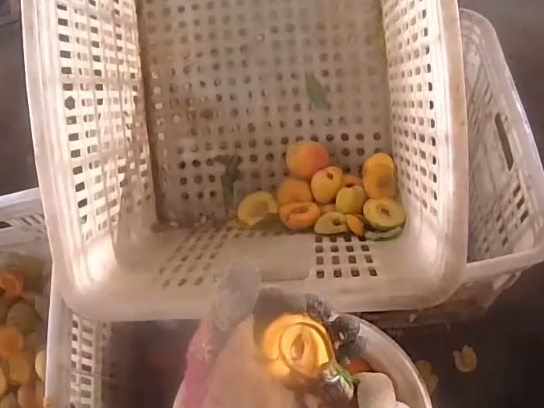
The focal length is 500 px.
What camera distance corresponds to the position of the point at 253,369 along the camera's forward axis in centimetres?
27.6

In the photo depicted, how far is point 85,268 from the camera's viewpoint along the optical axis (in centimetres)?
44.6

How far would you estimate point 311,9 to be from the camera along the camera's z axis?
0.605 meters

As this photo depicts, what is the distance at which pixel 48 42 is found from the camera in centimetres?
39.3

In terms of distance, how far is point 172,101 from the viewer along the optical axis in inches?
25.38

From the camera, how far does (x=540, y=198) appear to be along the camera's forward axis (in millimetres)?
464

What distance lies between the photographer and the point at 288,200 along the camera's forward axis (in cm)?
61.6

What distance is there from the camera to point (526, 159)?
49.0 cm

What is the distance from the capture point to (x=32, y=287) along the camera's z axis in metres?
0.704
